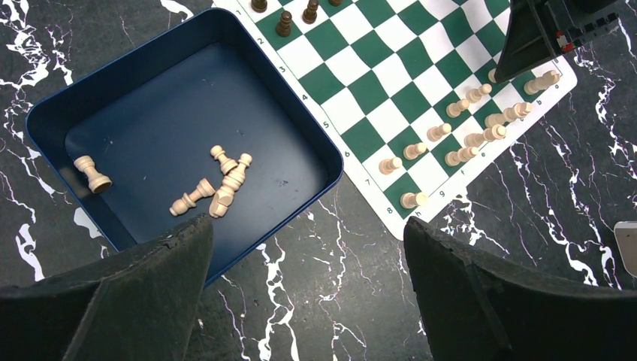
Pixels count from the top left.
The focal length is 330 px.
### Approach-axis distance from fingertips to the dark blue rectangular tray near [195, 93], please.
~7 in

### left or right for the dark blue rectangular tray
left

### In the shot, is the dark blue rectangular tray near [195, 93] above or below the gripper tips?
above

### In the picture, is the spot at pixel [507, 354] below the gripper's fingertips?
yes

